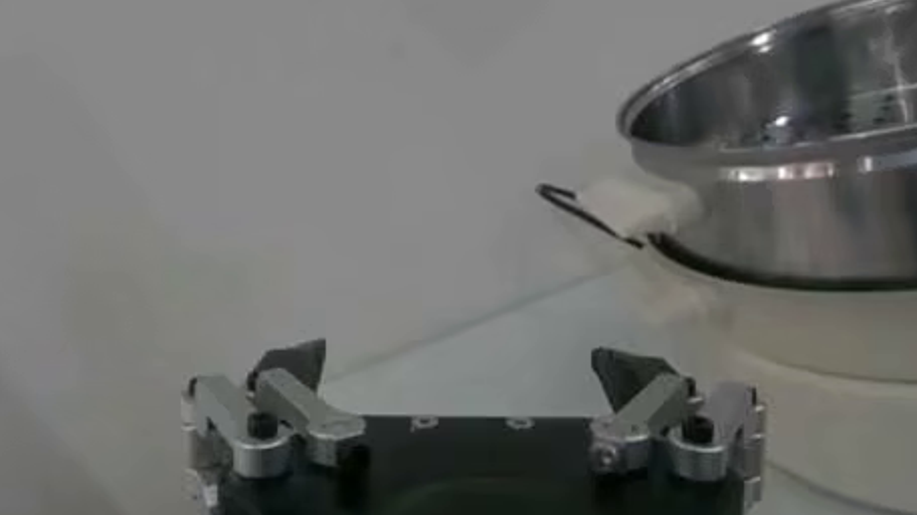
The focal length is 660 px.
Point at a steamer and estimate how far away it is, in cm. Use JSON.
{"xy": [865, 147], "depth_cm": 28.5}
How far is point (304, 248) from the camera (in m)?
0.643
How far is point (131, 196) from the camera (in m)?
0.609
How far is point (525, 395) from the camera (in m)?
0.557
